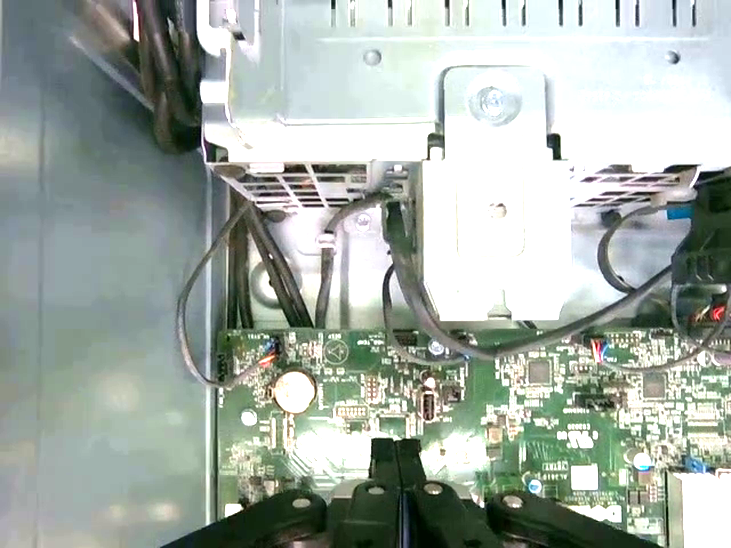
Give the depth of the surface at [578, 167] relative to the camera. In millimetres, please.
Roughly 157 mm from the viewpoint.
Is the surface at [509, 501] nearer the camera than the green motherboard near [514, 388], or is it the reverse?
Looks like the surface at [509, 501].
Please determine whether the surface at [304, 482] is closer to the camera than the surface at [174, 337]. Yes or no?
no
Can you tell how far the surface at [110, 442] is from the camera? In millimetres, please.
Close to 137 mm.
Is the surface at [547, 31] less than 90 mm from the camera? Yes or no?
no
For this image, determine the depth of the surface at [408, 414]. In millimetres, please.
The surface at [408, 414] sits about 227 mm away.
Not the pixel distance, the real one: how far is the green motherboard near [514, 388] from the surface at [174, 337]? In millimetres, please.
The distance is about 162 mm.
